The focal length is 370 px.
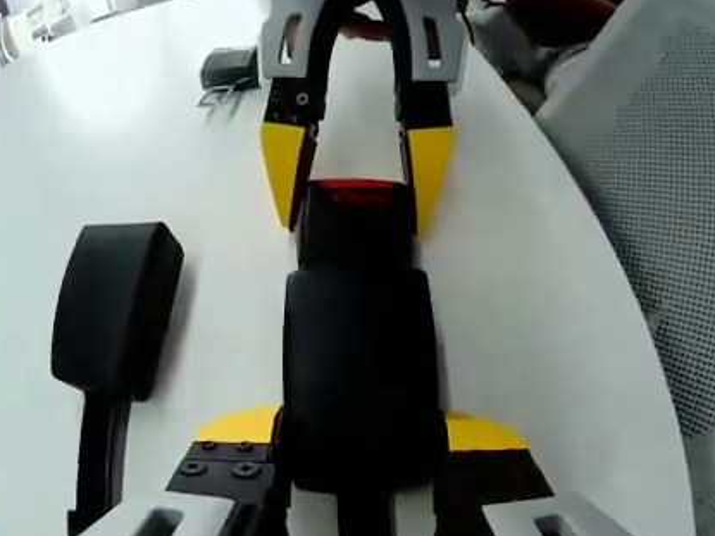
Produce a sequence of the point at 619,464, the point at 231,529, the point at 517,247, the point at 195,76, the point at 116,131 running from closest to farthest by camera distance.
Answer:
the point at 231,529 < the point at 619,464 < the point at 517,247 < the point at 116,131 < the point at 195,76

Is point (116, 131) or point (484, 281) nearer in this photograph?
point (484, 281)

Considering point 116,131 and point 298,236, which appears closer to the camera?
point 298,236

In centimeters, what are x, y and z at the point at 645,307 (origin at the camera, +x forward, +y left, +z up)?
(17.9, -18.4, -2.9)

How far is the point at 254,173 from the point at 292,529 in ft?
0.581

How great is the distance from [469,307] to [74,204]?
239mm

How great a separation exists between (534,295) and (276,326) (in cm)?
11.8

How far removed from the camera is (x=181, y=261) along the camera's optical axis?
15.0 centimetres

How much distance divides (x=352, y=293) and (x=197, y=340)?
0.072 meters

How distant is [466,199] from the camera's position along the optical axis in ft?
0.627

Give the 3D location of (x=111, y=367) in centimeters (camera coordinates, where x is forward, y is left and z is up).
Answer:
(10.7, 8.9, -3.8)

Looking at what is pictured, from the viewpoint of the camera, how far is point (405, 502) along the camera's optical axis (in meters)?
0.109

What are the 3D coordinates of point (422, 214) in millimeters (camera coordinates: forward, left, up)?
(162, -30, 24)

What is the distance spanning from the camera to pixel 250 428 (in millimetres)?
92

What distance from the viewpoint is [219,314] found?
147 millimetres

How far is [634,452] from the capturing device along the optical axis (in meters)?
0.113

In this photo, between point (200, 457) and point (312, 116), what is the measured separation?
0.460ft

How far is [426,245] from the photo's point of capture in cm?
17.2

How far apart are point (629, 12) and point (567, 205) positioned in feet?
0.528

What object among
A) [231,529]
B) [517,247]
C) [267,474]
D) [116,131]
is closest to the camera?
[231,529]

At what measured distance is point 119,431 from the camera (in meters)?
0.112

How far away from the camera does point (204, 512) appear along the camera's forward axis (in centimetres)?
5.5

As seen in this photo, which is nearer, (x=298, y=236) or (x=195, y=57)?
(x=298, y=236)
